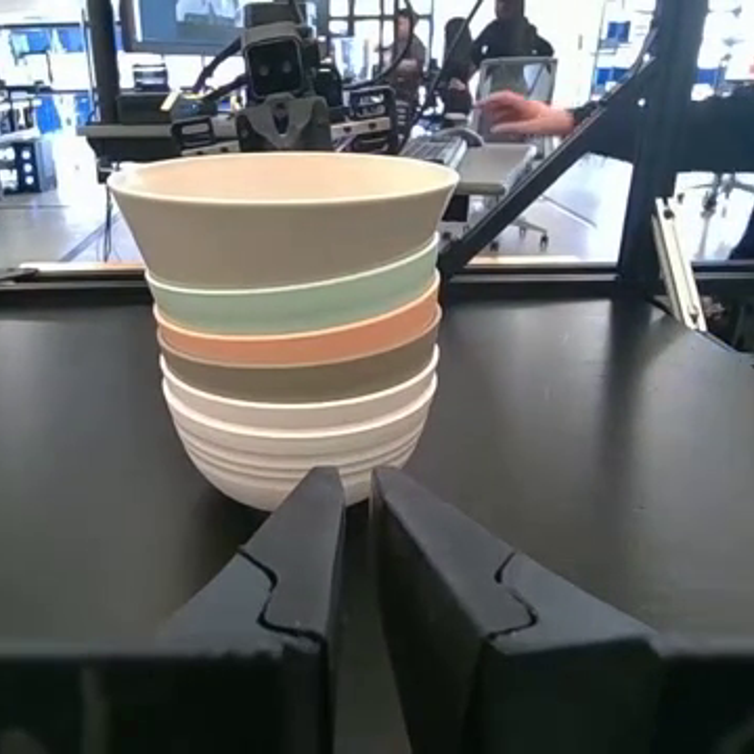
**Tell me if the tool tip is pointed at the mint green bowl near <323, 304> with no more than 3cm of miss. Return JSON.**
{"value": true}

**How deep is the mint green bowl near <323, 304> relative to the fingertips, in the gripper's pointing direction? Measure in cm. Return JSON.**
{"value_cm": 19.6}

